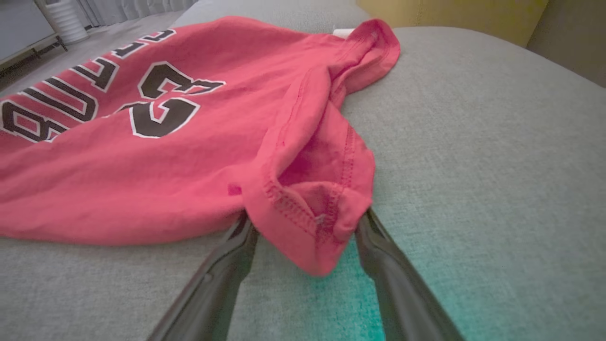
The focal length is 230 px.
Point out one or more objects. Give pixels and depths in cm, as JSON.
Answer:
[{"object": "bunched red hem", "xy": [308, 208], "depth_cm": 9.3}]

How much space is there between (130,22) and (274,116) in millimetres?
3784

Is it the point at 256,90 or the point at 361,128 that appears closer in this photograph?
the point at 361,128

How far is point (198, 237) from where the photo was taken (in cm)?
11.8

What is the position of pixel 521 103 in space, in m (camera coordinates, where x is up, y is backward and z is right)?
(0.068, -0.176, 0.170)

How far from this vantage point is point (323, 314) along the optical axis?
94 millimetres

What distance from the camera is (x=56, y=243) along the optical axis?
0.396 ft

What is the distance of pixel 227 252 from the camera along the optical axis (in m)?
0.079

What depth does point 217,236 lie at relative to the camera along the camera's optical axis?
0.386ft

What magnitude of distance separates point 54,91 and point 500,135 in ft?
1.091

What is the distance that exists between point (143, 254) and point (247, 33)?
0.237m

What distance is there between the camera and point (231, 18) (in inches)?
9.51

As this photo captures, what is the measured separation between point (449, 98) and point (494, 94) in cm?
4.1

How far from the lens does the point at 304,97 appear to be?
5.80 inches

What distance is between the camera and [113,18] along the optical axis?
9.019 ft

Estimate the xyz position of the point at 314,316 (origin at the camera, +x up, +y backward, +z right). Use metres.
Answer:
(-0.051, -0.094, 0.004)

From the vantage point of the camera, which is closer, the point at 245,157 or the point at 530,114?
the point at 245,157

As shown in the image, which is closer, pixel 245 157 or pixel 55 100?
pixel 245 157
